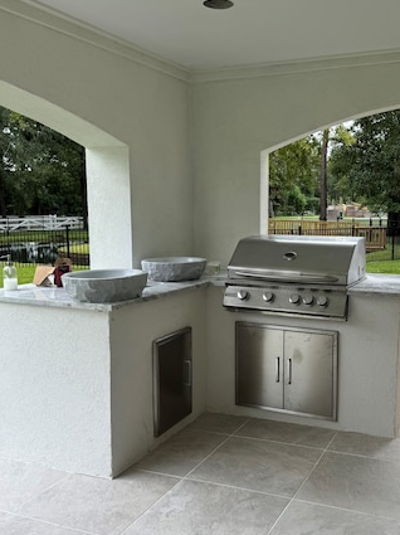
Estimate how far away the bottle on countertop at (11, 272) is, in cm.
343.4
